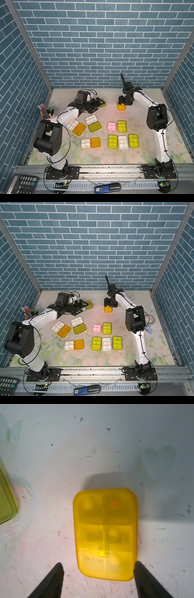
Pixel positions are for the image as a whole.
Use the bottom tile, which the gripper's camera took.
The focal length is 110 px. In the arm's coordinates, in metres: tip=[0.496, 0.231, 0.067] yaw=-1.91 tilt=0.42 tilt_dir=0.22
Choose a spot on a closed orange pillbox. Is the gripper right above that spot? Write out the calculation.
Closed orange pillbox: at (105, 535)
Spot straight below the gripper: (101, 552)
Offset right in the image ≈ 0.005 m
Offset up in the image ≈ 0.019 m
Image right, in the arm's axes = (cos(yaw), sin(yaw)) = (cos(-1.91), sin(-1.91)) = (-0.333, -0.943)
Image up, in the arm's axes = (-sin(yaw), cos(yaw)) = (0.943, -0.333)
Move = offset right × image right + offset up × image up = 0.005 × (-0.333, -0.943) + 0.019 × (0.943, -0.333) = (0.016, -0.011) m
Target = tip + move = (0.496, 0.231) + (0.016, -0.011) = (0.512, 0.220) m
Length of the move = √(0.016² + (-0.011)²) = 0.019 m
Lined up (within 0.02 m)? 0.019 < 0.02, so yes
